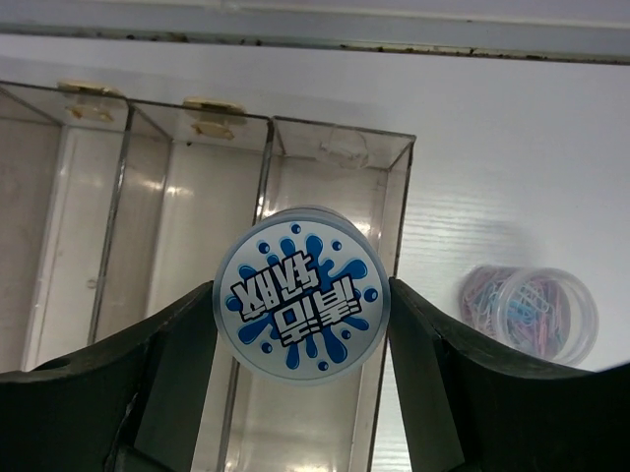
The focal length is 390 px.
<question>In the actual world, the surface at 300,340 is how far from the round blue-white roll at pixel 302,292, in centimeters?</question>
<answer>1.8 centimeters</answer>
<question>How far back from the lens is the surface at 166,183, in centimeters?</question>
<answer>27.2 centimeters</answer>
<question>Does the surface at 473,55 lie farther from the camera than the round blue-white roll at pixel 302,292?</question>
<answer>Yes</answer>
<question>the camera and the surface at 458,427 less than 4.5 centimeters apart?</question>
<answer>No</answer>
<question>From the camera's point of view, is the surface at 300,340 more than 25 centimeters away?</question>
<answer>No</answer>
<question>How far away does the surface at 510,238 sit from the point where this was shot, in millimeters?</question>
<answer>272 millimeters</answer>
